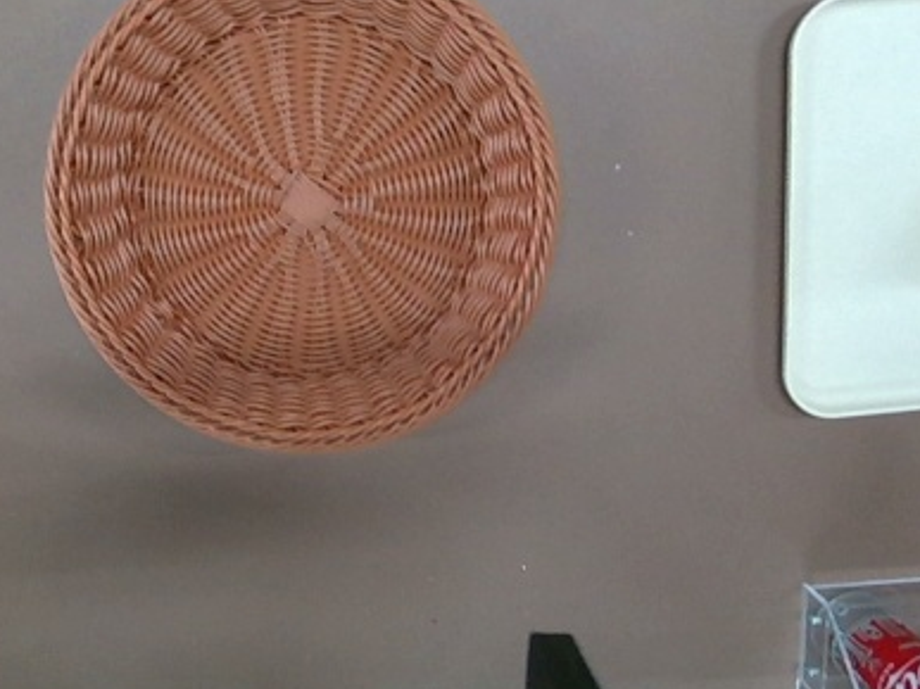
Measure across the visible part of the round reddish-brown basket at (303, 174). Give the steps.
Real size ≈ 29.0 cm
Opposite edges: (46, 192), (555, 192)
Size in pixels = 555 - 46 = 509 px
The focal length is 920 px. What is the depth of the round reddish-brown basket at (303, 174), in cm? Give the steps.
Depth = focal length × real size / size in pixels = 920 × 29.0 / 509 = 52.4 cm
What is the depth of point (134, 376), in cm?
54.9
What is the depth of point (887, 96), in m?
0.566
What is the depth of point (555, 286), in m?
0.594
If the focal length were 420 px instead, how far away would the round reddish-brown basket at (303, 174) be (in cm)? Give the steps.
Depth = focal length × real size / size in pixels = 420 × 29.0 / 509 = 23.9 cm
